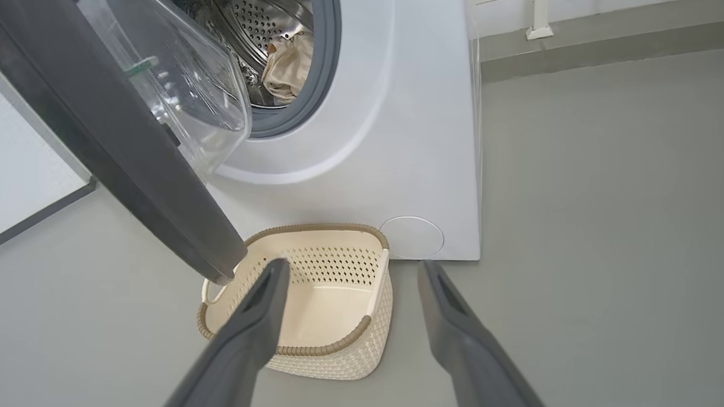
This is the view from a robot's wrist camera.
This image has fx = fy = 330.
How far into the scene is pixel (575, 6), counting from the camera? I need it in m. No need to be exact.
In camera coordinates, pixel (575, 6) has a depth of 0.98 m.
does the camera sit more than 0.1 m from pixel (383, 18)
yep
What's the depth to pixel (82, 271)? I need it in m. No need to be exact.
Measured from the camera, pixel (82, 271) is 0.89 m away.
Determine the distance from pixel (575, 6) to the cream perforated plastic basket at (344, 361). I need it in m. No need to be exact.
The estimated distance from the cream perforated plastic basket at (344, 361) to pixel (575, 6) is 1.17 m.
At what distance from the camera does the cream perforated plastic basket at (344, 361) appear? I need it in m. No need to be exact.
The cream perforated plastic basket at (344, 361) has a depth from the camera of 0.37 m.
